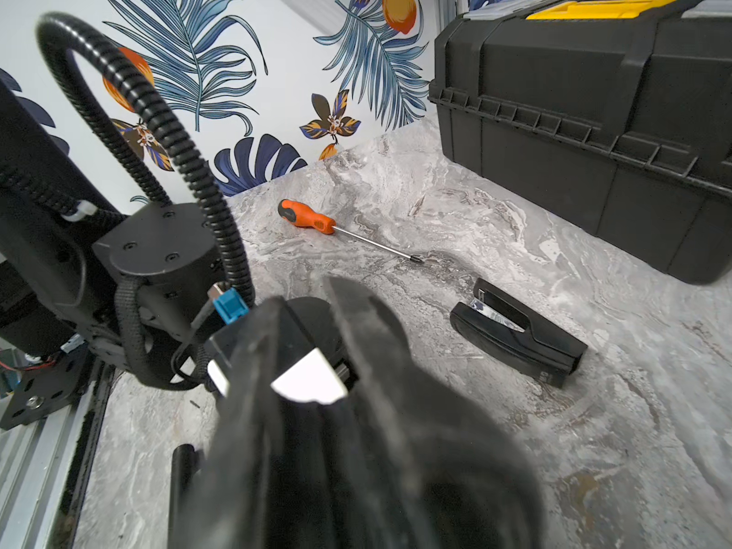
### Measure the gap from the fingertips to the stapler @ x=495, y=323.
19.1cm.

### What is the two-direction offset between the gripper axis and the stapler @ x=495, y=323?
Right by 8.9cm; down by 6.8cm.

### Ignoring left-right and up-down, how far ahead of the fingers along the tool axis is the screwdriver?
38.6cm.

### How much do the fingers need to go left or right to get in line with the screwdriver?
Left by 14.2cm.

